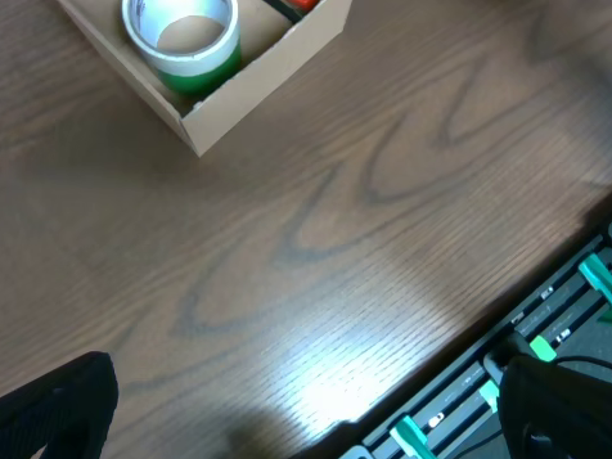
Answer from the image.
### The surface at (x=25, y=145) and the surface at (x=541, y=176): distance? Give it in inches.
19.5 inches

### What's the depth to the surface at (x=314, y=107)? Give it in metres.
0.405 metres

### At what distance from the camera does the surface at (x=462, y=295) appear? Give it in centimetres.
39.8 centimetres

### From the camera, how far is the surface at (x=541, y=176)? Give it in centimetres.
41.9 centimetres

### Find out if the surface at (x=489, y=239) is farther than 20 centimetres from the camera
Yes

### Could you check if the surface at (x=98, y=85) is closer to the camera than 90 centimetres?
Yes

